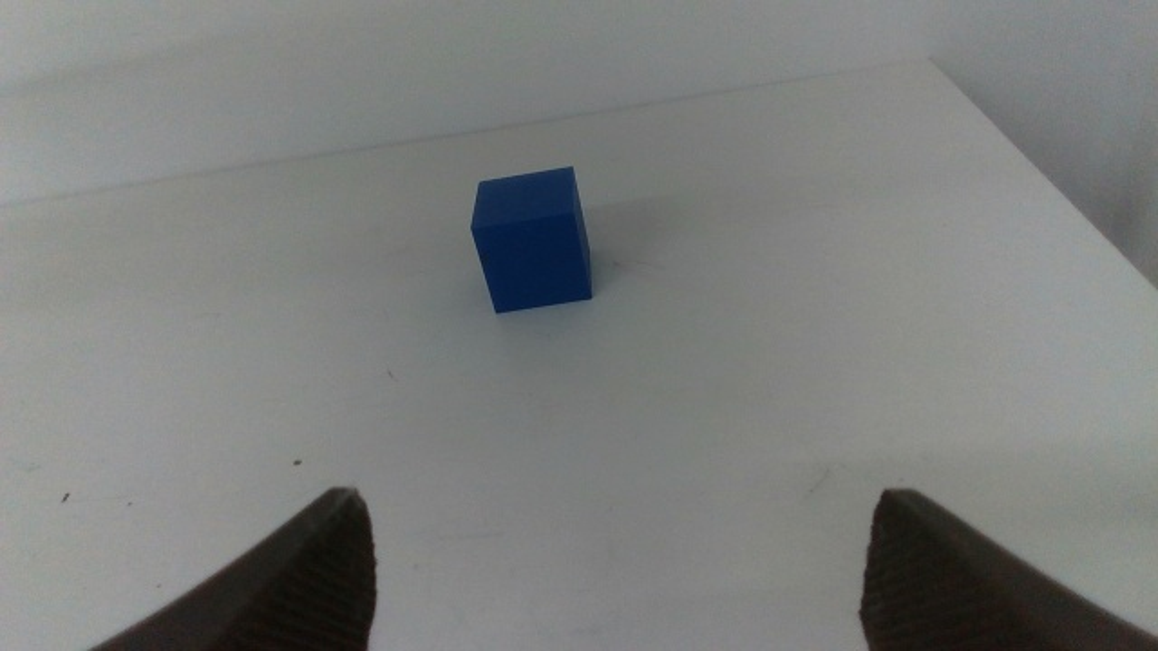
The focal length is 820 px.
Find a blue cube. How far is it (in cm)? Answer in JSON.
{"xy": [532, 239], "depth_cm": 39.8}
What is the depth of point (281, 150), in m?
0.66
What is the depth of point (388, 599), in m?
0.29
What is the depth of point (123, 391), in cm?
42.4
